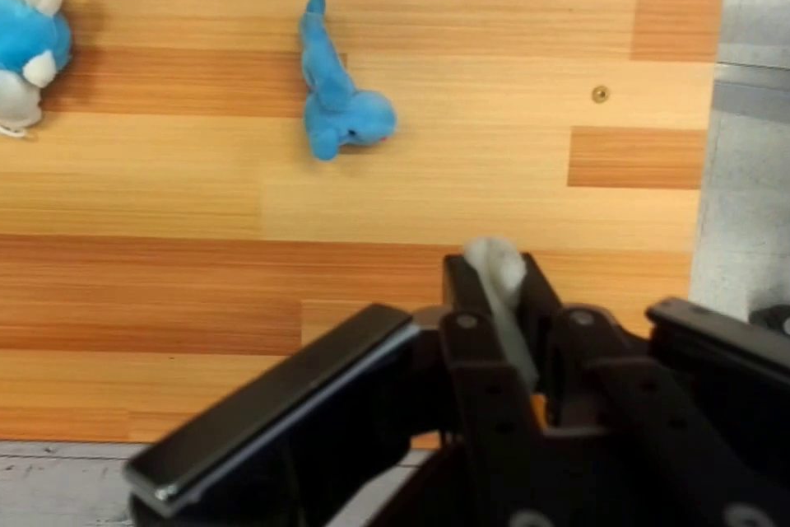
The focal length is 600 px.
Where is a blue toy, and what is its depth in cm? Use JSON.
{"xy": [332, 90], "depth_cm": 25.4}
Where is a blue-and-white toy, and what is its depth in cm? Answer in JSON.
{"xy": [13, 33], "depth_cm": 26.1}
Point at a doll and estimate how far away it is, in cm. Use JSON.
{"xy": [494, 254], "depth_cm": 16.2}
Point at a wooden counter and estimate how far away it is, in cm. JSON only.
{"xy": [119, 289], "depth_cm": 32.0}
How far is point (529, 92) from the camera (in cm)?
30.0
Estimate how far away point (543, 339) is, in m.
0.136
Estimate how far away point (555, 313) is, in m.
0.133
